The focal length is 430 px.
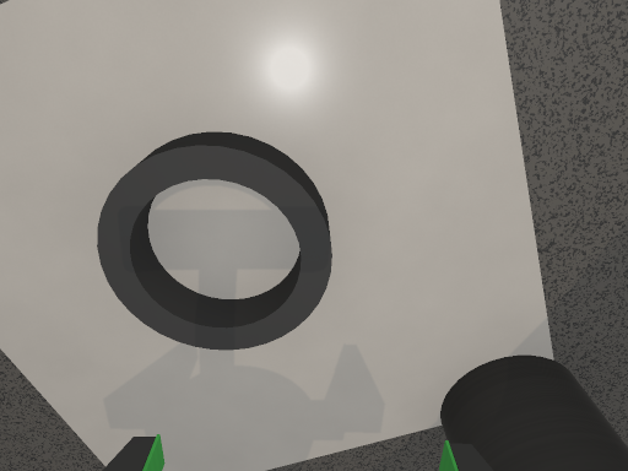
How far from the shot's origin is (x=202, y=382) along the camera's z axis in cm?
25.7

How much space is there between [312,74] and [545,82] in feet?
0.331

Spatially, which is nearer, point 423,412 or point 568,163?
point 568,163

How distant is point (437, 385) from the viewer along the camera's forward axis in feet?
0.855

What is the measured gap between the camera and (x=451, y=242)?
21.7 cm

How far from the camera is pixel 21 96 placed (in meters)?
0.183

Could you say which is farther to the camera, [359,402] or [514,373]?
[359,402]

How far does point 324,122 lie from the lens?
7.47 inches

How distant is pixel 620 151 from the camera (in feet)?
0.654

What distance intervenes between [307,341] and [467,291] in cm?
9.3

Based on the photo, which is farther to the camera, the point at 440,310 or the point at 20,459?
the point at 20,459

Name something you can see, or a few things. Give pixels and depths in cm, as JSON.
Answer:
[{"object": "mug", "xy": [530, 418], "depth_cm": 21.4}]

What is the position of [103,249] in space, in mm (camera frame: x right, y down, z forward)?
(-93, 6, 189)

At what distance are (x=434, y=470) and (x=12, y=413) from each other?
0.915ft

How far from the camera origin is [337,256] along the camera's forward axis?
0.722ft

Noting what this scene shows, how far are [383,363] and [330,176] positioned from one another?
120mm

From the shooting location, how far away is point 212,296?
23.0 centimetres

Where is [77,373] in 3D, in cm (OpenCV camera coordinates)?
(-13.9, 8.1, 25.2)
